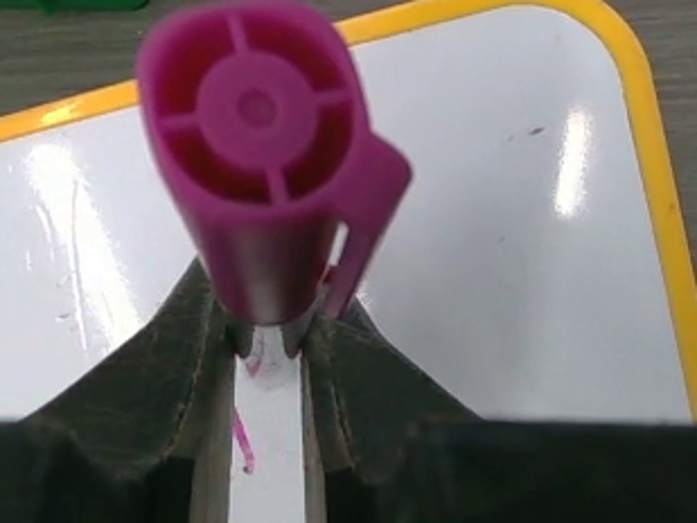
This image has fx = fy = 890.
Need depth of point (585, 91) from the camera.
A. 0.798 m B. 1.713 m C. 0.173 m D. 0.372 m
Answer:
C
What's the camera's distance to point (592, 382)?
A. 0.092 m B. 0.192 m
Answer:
B
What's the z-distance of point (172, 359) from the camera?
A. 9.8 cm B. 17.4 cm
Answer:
A
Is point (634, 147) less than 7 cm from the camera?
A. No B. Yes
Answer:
A
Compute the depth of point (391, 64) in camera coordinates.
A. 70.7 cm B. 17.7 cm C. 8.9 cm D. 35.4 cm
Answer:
B
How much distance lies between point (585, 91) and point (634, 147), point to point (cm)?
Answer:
1.5 cm.
